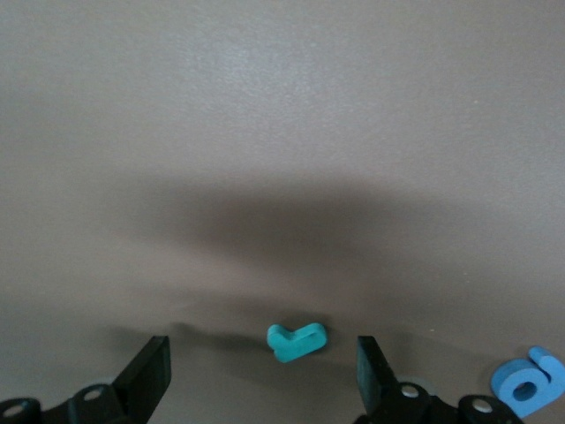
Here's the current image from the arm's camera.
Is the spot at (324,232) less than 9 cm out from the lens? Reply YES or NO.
NO
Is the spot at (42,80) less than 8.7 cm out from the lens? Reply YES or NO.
NO
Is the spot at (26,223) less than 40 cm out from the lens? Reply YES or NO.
YES
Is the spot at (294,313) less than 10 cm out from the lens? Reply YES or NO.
NO
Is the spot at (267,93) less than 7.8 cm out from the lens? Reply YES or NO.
NO
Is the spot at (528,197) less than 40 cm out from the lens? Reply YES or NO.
YES
